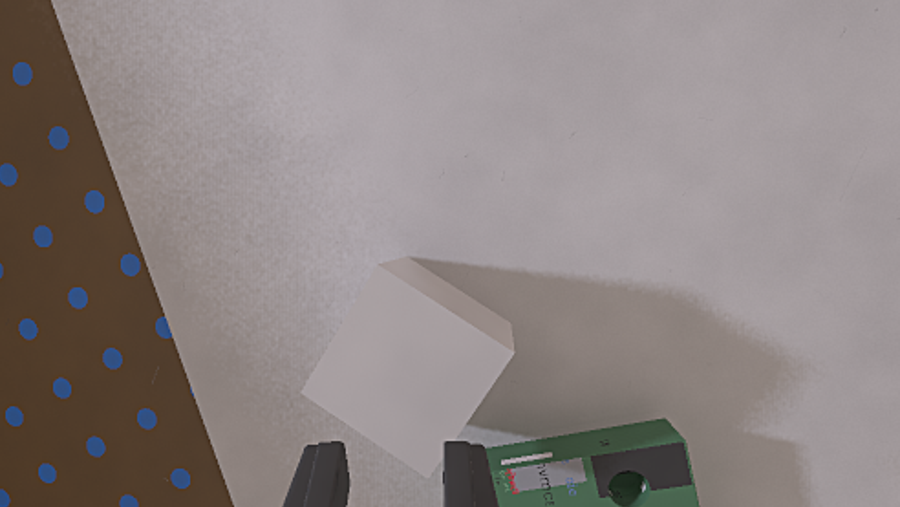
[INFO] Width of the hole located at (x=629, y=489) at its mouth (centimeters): 1.5 cm
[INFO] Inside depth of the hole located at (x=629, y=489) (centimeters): 1.6 cm
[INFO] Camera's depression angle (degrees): 84°
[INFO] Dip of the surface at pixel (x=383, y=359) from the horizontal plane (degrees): 0°
